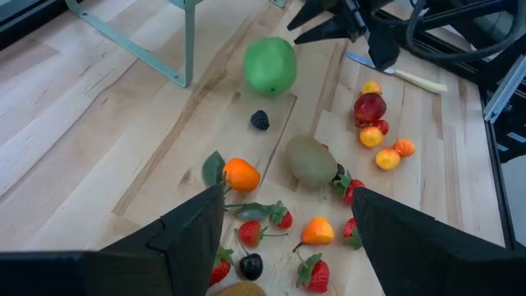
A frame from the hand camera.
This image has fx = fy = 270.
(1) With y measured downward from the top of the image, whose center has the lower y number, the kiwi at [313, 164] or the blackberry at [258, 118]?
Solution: The blackberry
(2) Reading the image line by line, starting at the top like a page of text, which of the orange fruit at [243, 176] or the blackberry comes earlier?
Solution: The blackberry
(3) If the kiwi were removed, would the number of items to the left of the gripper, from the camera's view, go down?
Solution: No
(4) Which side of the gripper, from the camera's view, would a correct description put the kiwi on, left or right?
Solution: Right
